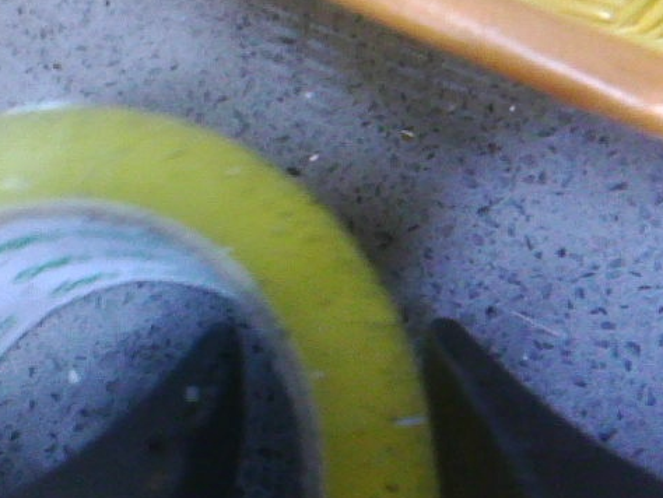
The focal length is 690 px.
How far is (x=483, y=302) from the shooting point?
0.445 feet

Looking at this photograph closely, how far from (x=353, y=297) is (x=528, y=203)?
0.206 ft

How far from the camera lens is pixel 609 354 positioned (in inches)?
5.22

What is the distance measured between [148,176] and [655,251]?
0.323 feet

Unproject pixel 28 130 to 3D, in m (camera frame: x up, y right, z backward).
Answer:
(0.016, -0.041, -0.094)

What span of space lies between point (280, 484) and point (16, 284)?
2.32 inches

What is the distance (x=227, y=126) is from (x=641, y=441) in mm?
101

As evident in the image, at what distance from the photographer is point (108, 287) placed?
5.44 inches

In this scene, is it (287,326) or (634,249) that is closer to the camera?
(287,326)

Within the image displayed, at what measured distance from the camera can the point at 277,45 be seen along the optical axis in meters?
0.150

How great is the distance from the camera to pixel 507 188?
140 mm

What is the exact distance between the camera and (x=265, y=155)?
145 millimetres

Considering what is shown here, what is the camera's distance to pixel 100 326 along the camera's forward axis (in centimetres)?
13.7

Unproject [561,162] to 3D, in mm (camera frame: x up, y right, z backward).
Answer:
(18, 47, -141)

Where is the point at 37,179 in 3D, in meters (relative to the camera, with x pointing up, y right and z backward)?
(0.009, -0.040, -0.093)

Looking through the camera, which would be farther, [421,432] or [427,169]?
[427,169]

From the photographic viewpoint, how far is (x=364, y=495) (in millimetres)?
87

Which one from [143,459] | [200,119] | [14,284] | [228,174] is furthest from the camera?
[200,119]

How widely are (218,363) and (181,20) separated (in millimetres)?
90

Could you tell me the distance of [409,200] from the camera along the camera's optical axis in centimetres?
14.1

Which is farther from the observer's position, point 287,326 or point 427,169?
point 427,169

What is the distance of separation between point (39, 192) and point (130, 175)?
0.012 m

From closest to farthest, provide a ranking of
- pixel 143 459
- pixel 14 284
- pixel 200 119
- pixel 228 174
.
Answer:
pixel 143 459 → pixel 228 174 → pixel 14 284 → pixel 200 119
